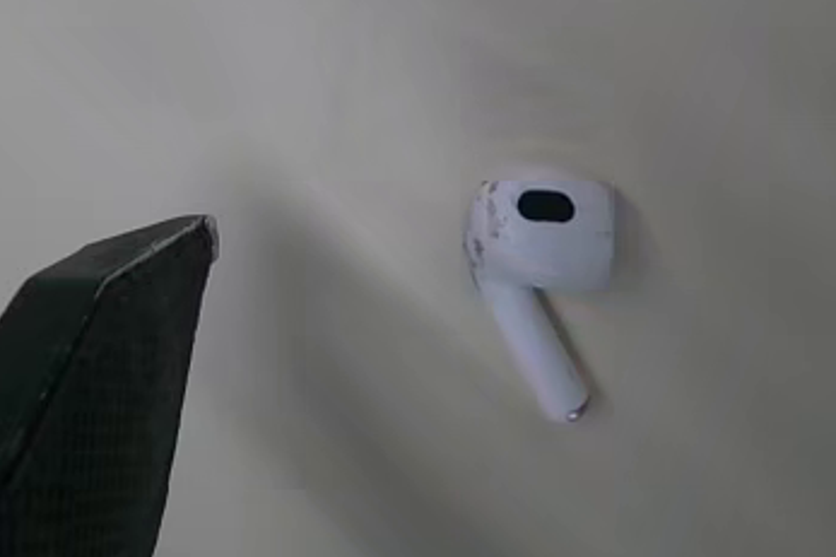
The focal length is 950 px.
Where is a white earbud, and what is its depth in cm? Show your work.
Pixel: (543, 225)
Endpoints: (519, 367), (553, 172)
Apparent span = √((553 - 519)² + (367 - 172)²) = 198 px
Physical span ≈ 2.5 cm
Distance = focal length × physical span / apparent span = 950 × 2.5 / 198 = 12.0 cm
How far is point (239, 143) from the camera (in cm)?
12.3
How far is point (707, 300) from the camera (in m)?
0.120
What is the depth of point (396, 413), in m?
0.124
